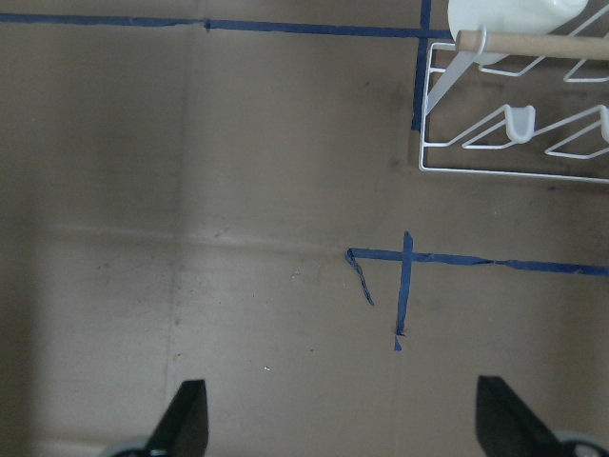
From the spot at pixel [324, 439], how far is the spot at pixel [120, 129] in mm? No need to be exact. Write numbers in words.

Four hundred ten millimetres

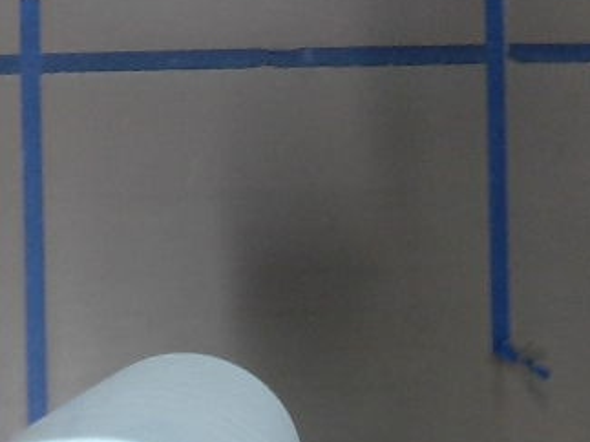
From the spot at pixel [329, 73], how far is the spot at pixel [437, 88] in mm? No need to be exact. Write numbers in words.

Fifty-seven millimetres

